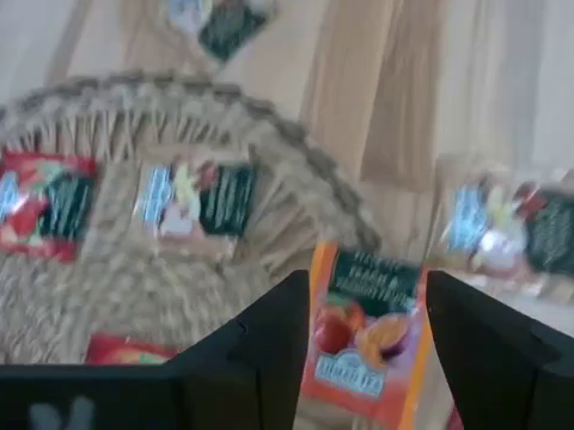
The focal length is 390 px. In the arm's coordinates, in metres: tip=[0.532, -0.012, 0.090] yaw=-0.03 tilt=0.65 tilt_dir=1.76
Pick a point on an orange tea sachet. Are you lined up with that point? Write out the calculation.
Orange tea sachet: pixel (362, 331)
Going straight down, the gripper lands at: (380, 301)
Gap right in the image ~ -0.009 m
Gap up in the image ~ -0.014 m
Image right, in the arm's axes = (cos(yaw), sin(yaw)) = (cos(-0.03), sin(-0.03)) = (1.000, -0.030)
Image up, in the arm's axes = (-sin(yaw), cos(yaw)) = (0.030, 1.000)
Move = gap right * image right + gap up * image up = -0.009 * (1.000, -0.030) + (-0.014) * (0.030, 1.000) = (-0.009, -0.014) m
New position = tip + move = (0.532, -0.012) + (-0.009, -0.014) = (0.523, -0.026) m
Length of the move = sqrt((-0.009)**2 + (-0.014)**2) = 0.017 m
Lined up (within 0.02 m)? 0.017 < 0.02, so yes
